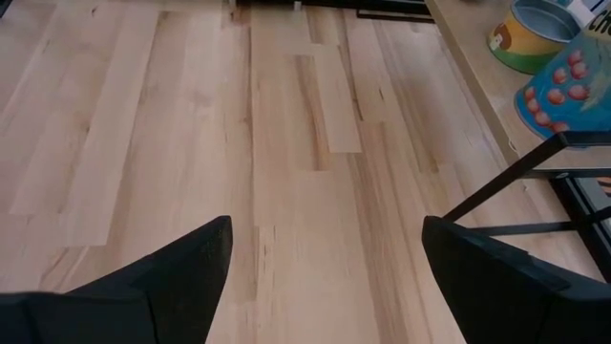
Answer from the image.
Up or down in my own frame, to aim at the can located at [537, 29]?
Nudge it up.
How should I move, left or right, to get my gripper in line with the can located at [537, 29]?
Right, judging by the image.
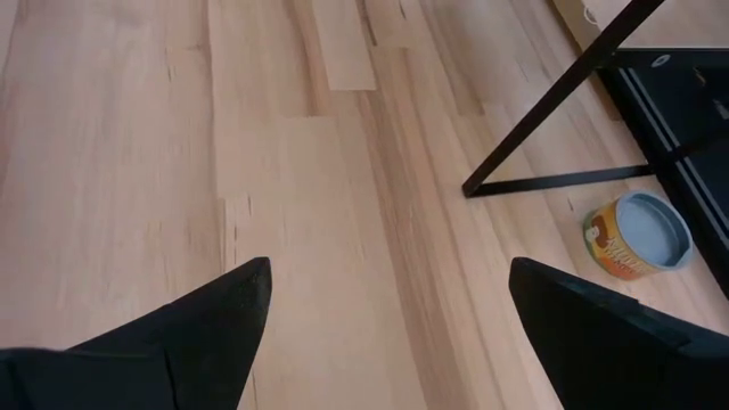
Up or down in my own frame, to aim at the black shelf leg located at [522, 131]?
Nudge it up.
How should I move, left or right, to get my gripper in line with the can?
Right, judging by the image.
